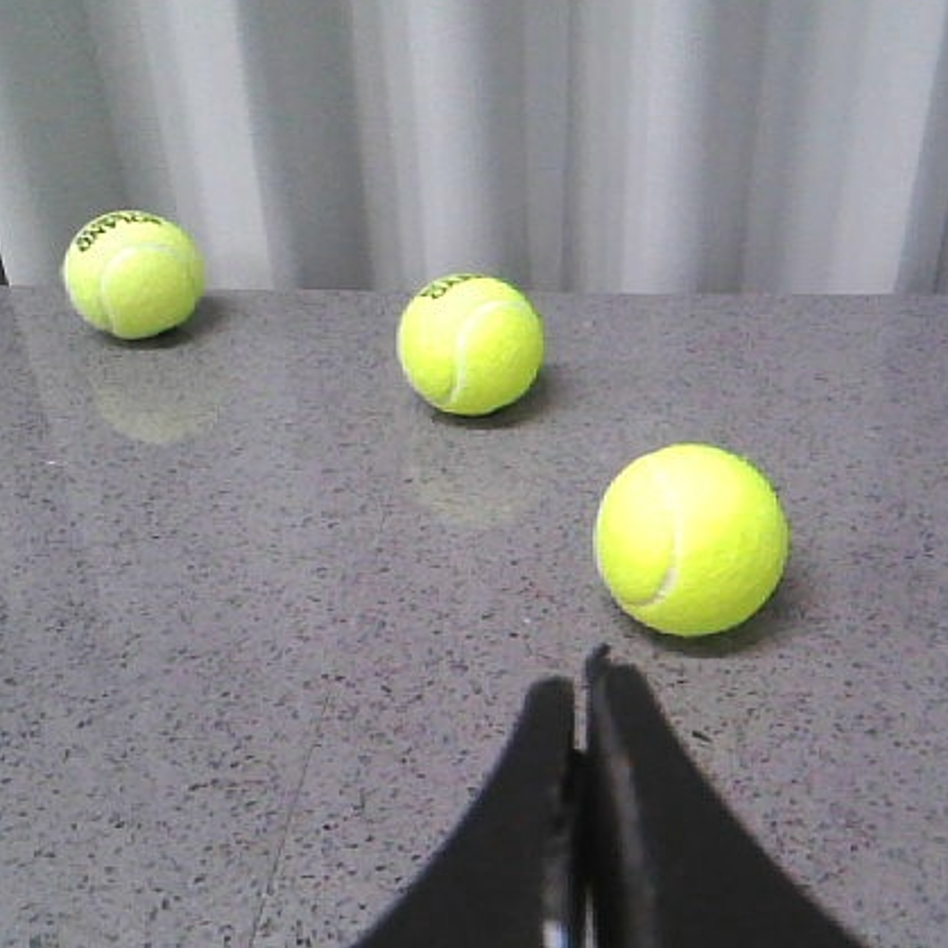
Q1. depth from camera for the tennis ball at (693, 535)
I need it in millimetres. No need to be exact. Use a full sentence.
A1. The picture puts the tennis ball at (693, 535) at a depth of 363 millimeters.

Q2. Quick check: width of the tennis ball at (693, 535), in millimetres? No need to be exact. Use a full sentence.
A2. In reality, the tennis ball at (693, 535) is 65 millimeters wide.

